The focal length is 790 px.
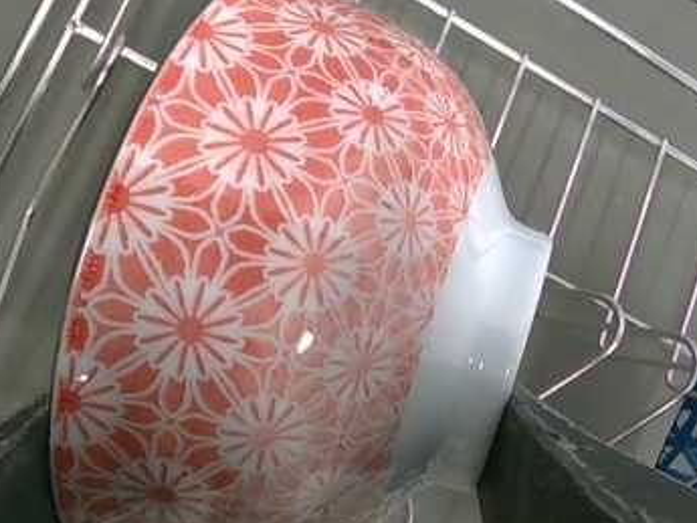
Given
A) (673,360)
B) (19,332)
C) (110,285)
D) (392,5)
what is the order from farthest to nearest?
(673,360) > (392,5) > (19,332) > (110,285)

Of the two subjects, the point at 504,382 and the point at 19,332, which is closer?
the point at 504,382

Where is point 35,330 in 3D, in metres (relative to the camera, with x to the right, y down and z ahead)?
(-0.093, 0.020, 0.229)

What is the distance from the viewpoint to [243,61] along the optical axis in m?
0.11

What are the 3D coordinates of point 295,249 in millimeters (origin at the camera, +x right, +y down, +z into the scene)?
(-7, -2, 101)

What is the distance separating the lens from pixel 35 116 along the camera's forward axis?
233mm

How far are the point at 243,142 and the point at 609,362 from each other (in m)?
0.23

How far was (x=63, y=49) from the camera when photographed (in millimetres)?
236

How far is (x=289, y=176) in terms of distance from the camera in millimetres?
103

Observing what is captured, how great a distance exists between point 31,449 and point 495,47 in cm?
22.3

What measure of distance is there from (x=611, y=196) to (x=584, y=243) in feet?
0.07

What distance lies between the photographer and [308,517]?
0.11 m

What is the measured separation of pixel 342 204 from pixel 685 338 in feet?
0.79

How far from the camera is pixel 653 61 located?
0.845 ft

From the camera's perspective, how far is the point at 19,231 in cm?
22.8

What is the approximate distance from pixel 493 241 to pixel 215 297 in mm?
44

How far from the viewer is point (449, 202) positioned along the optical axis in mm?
115

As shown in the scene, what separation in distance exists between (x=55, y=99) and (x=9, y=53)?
0.02 m

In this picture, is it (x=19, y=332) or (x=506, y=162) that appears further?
(x=506, y=162)

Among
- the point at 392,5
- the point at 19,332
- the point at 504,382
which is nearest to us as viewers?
the point at 504,382

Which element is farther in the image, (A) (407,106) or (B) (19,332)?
(B) (19,332)

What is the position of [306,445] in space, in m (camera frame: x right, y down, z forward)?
(-0.006, 0.024, 0.104)

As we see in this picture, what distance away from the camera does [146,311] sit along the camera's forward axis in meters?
0.10
